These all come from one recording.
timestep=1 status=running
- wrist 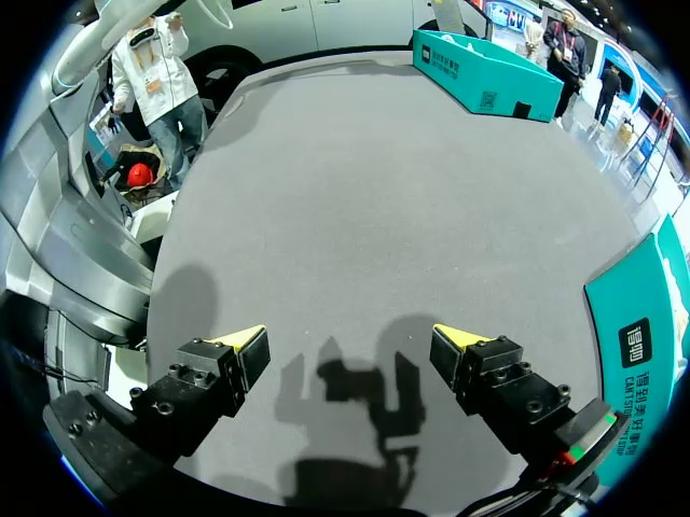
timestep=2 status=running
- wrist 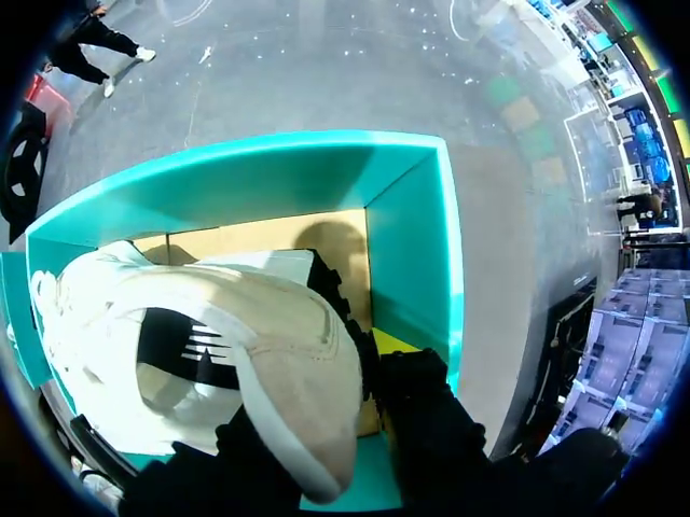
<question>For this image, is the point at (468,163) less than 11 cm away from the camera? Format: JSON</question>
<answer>{"result": false}</answer>
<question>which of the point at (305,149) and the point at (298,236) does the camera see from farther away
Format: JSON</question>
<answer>{"result": "point at (298,236)"}</answer>
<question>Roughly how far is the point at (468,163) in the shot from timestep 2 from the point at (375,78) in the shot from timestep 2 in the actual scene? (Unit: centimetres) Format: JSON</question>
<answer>{"result_cm": 16.4}</answer>
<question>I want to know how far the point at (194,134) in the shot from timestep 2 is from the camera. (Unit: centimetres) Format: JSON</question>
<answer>{"result_cm": 19.6}</answer>
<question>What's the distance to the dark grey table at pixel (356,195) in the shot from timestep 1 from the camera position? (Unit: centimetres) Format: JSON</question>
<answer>{"result_cm": 28.6}</answer>
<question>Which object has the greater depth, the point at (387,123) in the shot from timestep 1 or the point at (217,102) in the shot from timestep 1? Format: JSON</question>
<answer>{"result": "point at (217,102) in the shot from timestep 1"}</answer>
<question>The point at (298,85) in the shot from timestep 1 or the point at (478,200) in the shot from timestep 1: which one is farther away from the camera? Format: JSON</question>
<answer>{"result": "point at (298,85) in the shot from timestep 1"}</answer>
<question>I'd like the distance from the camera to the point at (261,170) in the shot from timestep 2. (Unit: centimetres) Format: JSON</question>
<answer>{"result_cm": 9.5}</answer>
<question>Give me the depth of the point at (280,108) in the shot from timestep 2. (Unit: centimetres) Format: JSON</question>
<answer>{"result_cm": 21.4}</answer>
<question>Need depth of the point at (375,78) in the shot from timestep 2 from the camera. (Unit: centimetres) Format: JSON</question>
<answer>{"result_cm": 23.3}</answer>
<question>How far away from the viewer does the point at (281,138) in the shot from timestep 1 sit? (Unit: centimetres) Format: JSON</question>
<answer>{"result_cm": 37.8}</answer>
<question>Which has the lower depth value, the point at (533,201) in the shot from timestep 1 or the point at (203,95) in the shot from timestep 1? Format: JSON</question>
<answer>{"result": "point at (533,201) in the shot from timestep 1"}</answer>
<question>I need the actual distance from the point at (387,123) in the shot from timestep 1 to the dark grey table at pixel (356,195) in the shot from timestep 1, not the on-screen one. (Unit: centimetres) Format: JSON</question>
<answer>{"result_cm": 18.8}</answer>
